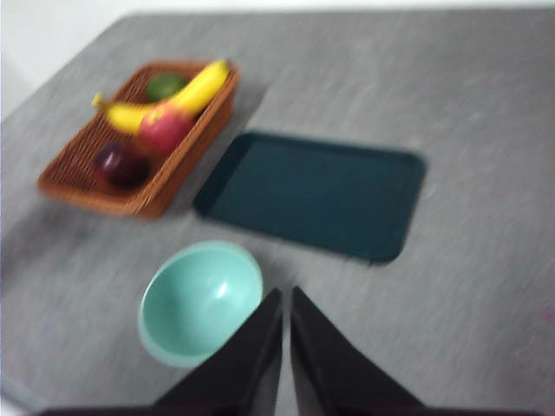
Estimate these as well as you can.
Straight-line range from the fingertips to the bowl near (205, 290): 32.0 cm.
